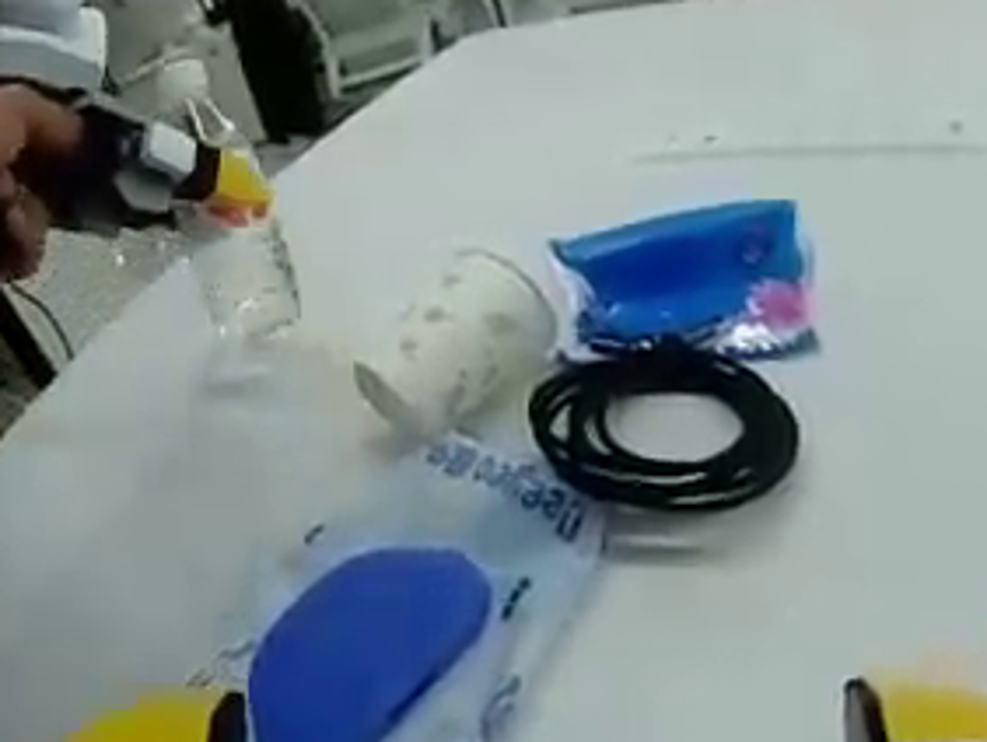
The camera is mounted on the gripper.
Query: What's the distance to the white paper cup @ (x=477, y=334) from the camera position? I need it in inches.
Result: 13.2 in
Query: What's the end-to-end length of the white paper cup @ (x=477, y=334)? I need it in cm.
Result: 9.2 cm
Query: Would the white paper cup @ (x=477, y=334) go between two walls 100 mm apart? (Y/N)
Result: Y
